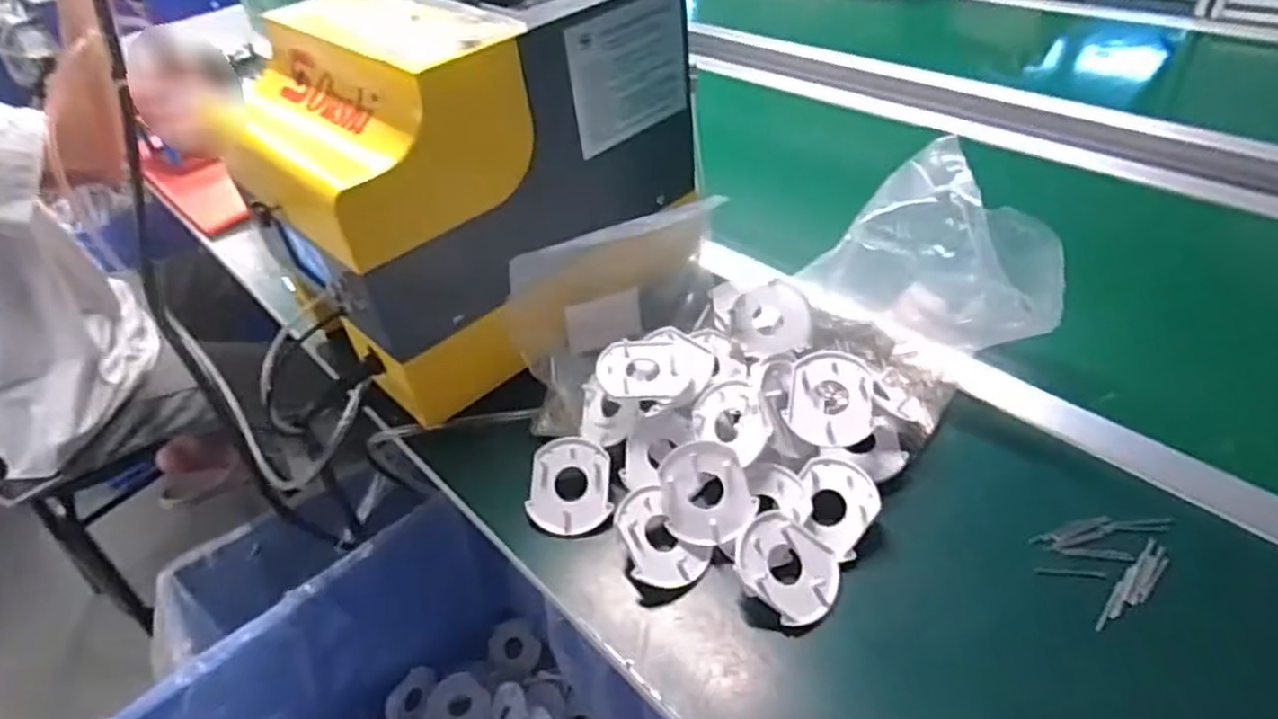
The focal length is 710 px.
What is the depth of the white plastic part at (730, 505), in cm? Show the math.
Edge pixels: (706, 440), (706, 546)
Physical size: about 7.2 cm
Size in the image = 546 - 440 = 106 px
Depth = focal length * physical size / size in the image = 710 * 7.2 / 106 = 48.2 cm
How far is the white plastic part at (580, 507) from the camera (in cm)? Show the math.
Edge pixels: (570, 436), (570, 537)
Physical size: about 7.4 cm
Size in the image = 537 - 436 = 101 px
Depth = focal length * physical size / size in the image = 710 * 7.4 / 101 = 52.0 cm
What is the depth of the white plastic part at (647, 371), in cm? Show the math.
Edge pixels: (595, 367), (712, 374)
Physical size: about 8.8 cm
Size in the image = sqrt((712 - 595)^2 + (374 - 367)^2) = 117 px
Depth = focal length * physical size / size in the image = 710 * 8.8 / 117 = 53.4 cm
